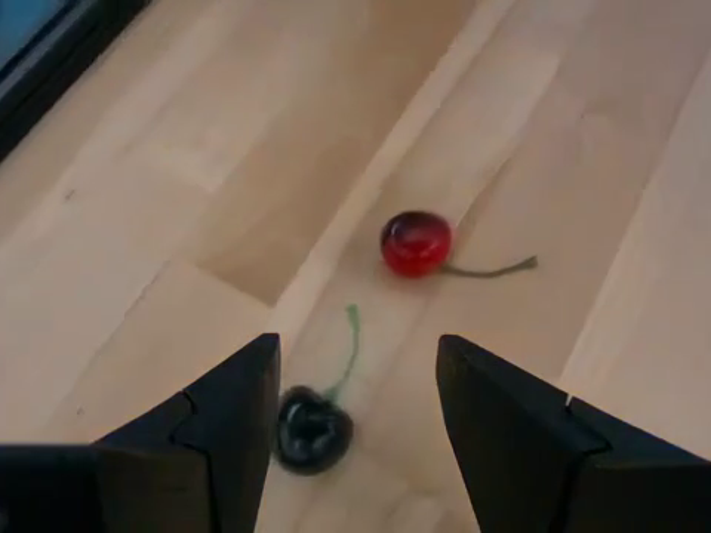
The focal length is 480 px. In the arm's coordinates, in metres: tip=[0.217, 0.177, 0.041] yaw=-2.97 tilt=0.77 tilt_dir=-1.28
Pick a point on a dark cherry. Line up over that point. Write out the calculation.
Dark cherry: at (314, 431)
Going straight down, the gripper lands at: (367, 383)
Gap right in the image ≈ -0.016 m
Gap up in the image ≈ -0.014 m
Image right, in the arm's axes = (cos(yaw), sin(yaw)) = (cos(-2.97), sin(-2.97)) = (-0.985, -0.171)
Image up, in the arm's axes = (-sin(yaw), cos(yaw)) = (0.171, -0.985)
Move = gap right × image right + gap up × image up = -0.016 × (-0.985, -0.171) + (-0.014) × (0.171, -0.985) = (0.013, 0.017) m
Target = tip + move = (0.217, 0.177) + (0.013, 0.017) = (0.230, 0.194) m
Distance to move = √(0.013² + 0.017²) = 0.021 m
Lined up before the move (within 0.02 m)? 0.021 ≥ 0.02, so no
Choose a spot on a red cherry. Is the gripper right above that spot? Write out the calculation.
Red cherry: at (416, 240)
Going straight down, the gripper lands at: (367, 383)
Gap right in the image ≈ 0.018 m
Gap up in the image ≈ 0.044 m
Image right, in the arm's axes = (cos(yaw), sin(yaw)) = (cos(-2.97), sin(-2.97)) = (-0.985, -0.171)
Image up, in the arm's axes = (-sin(yaw), cos(yaw)) = (0.171, -0.985)
Move = gap right × image right + gap up × image up = 0.018 × (-0.985, -0.171) + 0.044 × (0.171, -0.985) = (-0.010, -0.046) m
Target = tip + move = (0.217, 0.177) + (-0.010, -0.046) = (0.207, 0.131) m
Distance to move = √((-0.010)² + (-0.046)²) = 0.047 m
Lined up (within 0.02 m)? 0.047 ≥ 0.02, so no
